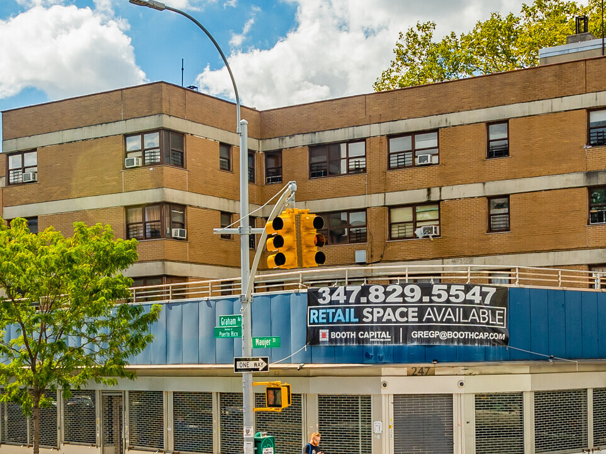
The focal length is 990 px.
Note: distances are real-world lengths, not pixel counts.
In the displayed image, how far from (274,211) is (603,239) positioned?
819 inches

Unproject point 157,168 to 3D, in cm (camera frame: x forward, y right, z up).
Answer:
(3955, -583, 235)

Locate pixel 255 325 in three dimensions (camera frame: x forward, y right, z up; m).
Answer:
(27.86, -1.34, -2.80)

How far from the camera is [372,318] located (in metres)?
25.6

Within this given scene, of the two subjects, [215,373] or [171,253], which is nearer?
[215,373]

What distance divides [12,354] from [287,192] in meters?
11.3

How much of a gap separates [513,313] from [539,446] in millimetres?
3838

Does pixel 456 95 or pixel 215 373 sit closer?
pixel 215 373

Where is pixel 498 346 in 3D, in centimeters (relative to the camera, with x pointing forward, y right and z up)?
(2636, 519, -320)

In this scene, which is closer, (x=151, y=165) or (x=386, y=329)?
(x=386, y=329)

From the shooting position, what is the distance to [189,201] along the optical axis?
40.6 m

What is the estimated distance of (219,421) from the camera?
29388 mm

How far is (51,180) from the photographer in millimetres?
42617

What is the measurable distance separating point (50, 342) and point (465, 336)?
11.6m

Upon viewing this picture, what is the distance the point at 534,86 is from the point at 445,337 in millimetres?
17262

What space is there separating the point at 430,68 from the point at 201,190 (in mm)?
22586

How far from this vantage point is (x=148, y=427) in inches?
1231

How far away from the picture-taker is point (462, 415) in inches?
1017

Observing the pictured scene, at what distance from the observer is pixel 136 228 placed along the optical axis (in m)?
40.4

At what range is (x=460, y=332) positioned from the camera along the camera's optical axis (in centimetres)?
2574

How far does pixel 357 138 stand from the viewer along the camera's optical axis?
4329 cm
